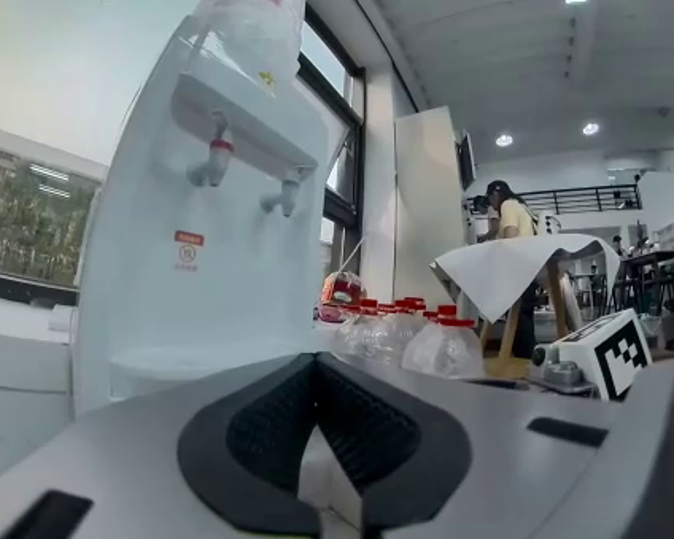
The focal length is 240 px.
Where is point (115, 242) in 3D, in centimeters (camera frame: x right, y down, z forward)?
(-18.2, -1.7, 15.0)

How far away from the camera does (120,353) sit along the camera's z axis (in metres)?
0.158

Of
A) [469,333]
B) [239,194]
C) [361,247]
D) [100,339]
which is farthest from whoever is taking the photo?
[361,247]

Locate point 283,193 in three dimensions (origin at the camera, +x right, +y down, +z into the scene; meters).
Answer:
(-0.069, -0.099, 0.294)

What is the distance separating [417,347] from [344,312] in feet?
1.494

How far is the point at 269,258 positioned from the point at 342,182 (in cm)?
156.1

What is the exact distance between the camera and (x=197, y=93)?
0.188 meters

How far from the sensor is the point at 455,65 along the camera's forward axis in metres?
1.928

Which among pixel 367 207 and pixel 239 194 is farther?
pixel 367 207

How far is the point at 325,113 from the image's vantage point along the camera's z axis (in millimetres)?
1477

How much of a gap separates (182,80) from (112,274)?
0.203m

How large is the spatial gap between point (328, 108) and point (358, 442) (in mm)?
1876

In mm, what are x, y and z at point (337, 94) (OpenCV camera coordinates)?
(28, -1243, 1444)

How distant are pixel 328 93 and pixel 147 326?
1733mm

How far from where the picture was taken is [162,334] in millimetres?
207

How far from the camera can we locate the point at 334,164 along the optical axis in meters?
1.697

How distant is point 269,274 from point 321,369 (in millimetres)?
245

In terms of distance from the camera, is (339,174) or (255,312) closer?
(255,312)

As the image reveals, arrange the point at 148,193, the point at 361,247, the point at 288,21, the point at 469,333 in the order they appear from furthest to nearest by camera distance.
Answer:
the point at 361,247, the point at 469,333, the point at 288,21, the point at 148,193

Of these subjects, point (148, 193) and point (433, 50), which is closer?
point (148, 193)

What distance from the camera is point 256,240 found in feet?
1.015

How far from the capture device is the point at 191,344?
234 millimetres

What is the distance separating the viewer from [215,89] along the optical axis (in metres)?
0.197
